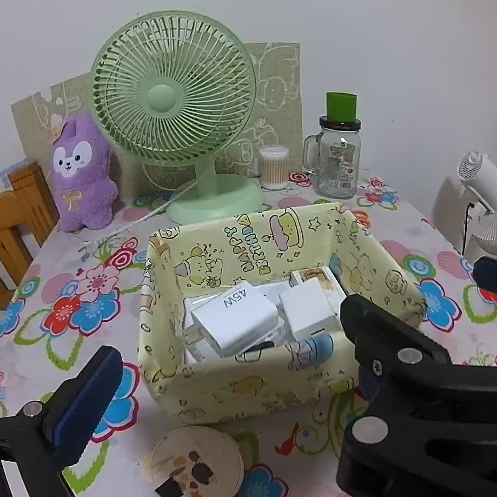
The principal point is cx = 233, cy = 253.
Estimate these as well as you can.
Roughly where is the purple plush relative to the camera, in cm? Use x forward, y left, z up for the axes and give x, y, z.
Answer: (42.8, 27.9, 17.1)
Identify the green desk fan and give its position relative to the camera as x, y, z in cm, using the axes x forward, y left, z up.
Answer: (28.1, 7.5, 19.2)
